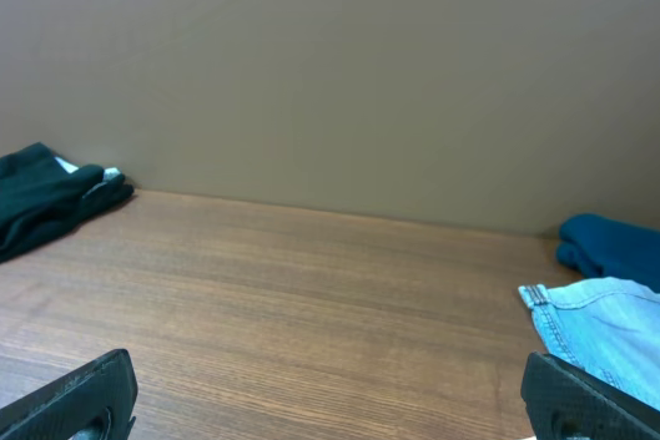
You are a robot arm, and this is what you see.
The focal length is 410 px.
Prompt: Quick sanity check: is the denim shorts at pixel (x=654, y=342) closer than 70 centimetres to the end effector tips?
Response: yep

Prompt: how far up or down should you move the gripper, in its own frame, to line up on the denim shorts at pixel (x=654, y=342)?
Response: 17.6 centimetres down

